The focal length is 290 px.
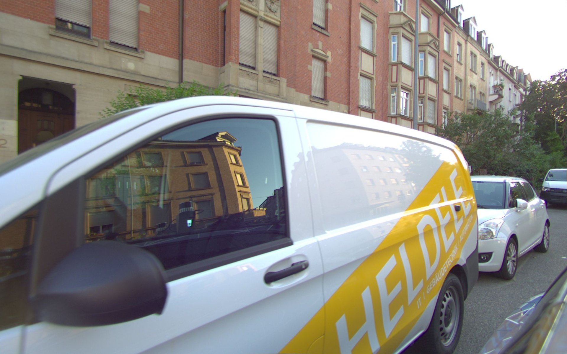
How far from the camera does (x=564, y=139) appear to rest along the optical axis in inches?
1216

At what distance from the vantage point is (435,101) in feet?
79.6

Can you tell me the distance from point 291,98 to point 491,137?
675 inches

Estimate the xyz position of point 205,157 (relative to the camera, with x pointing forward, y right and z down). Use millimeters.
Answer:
(1148, -292, -63)

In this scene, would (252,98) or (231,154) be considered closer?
(231,154)

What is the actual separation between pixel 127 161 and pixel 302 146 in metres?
0.81

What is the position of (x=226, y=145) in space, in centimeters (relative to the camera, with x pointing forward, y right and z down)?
(126, -23, -11)

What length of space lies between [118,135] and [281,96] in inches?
29.4

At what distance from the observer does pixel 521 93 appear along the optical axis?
45962mm

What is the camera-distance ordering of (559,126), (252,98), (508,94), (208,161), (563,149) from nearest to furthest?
(208,161), (252,98), (563,149), (559,126), (508,94)

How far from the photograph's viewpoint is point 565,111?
32422 mm

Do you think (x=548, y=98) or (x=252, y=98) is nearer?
(x=252, y=98)

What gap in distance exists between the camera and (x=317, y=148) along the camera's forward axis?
5.15 feet

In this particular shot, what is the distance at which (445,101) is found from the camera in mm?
26339

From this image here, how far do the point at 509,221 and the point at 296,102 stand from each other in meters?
4.43

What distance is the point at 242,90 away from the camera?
1253 mm

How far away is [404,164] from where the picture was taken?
2156 millimetres

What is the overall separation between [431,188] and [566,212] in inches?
575

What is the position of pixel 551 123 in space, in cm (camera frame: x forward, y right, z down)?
(3710, 3436, -614)

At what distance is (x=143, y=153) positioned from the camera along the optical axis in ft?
3.37

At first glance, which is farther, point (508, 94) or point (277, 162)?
point (508, 94)

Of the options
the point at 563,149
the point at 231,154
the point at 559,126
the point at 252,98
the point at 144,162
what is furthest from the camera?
the point at 559,126

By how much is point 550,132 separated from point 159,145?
154 feet
